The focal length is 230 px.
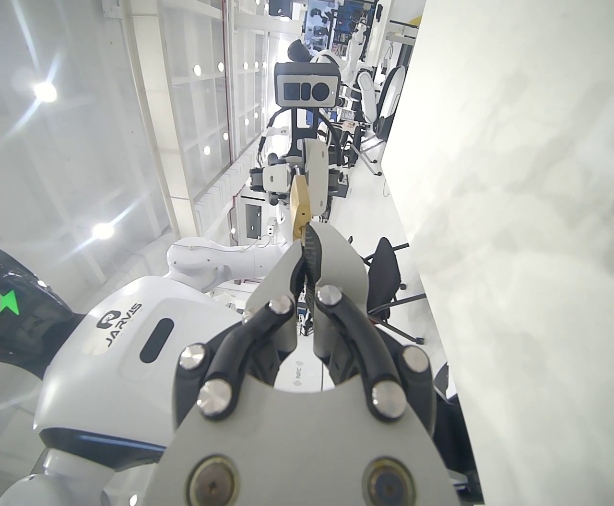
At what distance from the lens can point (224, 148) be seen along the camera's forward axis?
525.5cm

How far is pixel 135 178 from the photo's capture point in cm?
333.1

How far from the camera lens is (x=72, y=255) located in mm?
2653

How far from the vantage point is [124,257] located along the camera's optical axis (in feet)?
11.102

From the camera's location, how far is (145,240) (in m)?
3.718

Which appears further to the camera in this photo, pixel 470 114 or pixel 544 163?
pixel 470 114

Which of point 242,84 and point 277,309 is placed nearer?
point 277,309

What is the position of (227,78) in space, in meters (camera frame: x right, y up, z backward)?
(-1.675, 3.512, -4.720)

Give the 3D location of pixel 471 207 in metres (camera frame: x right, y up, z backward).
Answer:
(0.242, 0.054, -0.330)

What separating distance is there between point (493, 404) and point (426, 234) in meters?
0.290

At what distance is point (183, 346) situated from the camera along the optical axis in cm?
35.0

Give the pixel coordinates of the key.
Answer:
(300, 235)

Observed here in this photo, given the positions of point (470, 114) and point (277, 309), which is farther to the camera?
point (470, 114)

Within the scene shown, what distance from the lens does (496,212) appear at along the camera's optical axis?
28.1 centimetres

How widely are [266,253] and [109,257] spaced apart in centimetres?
369.7

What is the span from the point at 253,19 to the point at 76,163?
447.2cm

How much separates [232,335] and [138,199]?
14.148 ft

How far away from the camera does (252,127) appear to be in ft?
19.457
